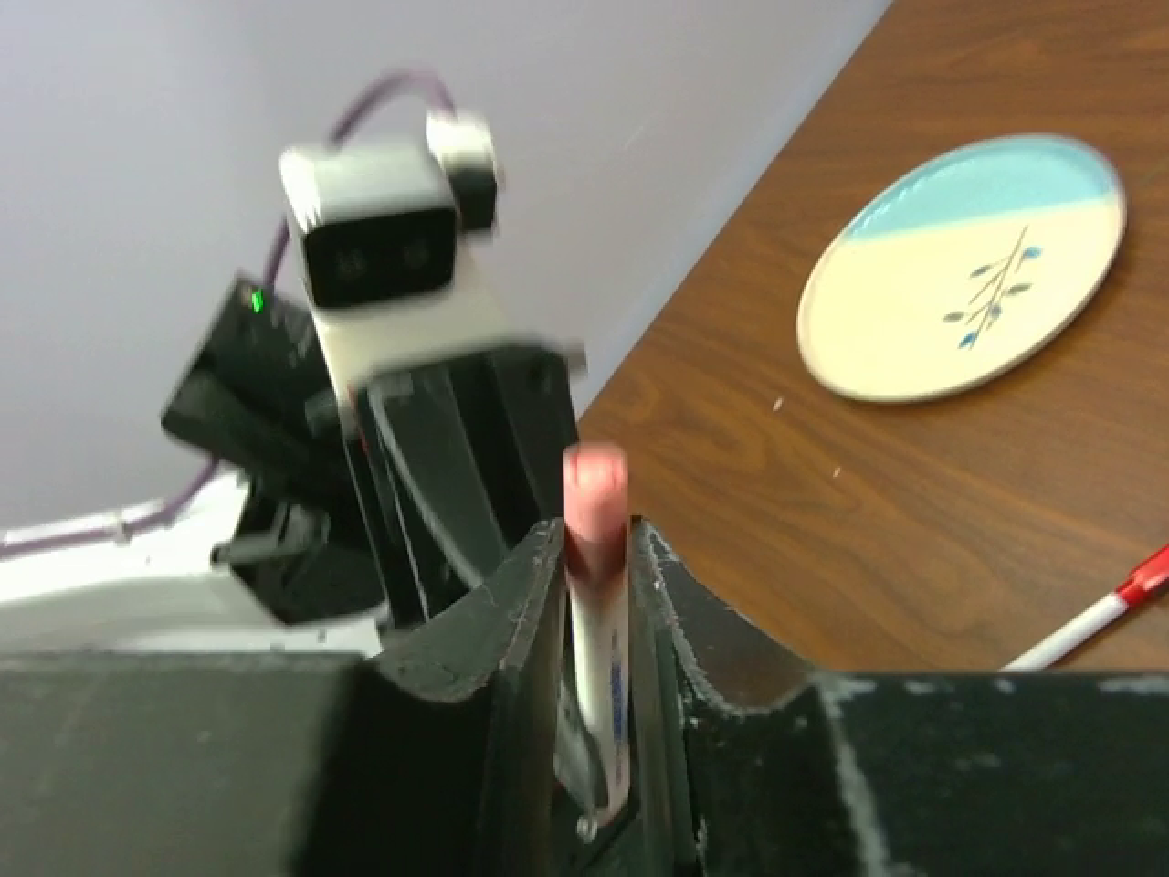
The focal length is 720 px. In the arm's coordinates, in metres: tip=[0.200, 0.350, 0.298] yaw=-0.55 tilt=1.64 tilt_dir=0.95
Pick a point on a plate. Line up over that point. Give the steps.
Plate: at (979, 254)
Where the gripper would land: (1068, 846)
Gap right in the image ≈ 0.099 m (measured in the arm's xy plane; from this camera angle, the point appears left of the landing spot)
Gap up in the image ≈ 0.324 m
Image right, in the arm's axes = (cos(yaw), sin(yaw)) = (cos(-0.55), sin(-0.55)) = (0.853, -0.523)
Image up, in the arm's axes = (-sin(yaw), cos(yaw)) = (0.523, 0.853)
Move = gap right × image right + gap up × image up = 0.099 × (0.853, -0.523) + 0.324 × (0.523, 0.853) = (0.254, 0.225) m
Target = tip + move = (0.200, 0.350) + (0.254, 0.225) = (0.454, 0.575) m
Length of the move = √(0.254² + 0.225²) = 0.339 m
Lined up to begin with (within 0.02 m)? 0.339 ≥ 0.02, so no
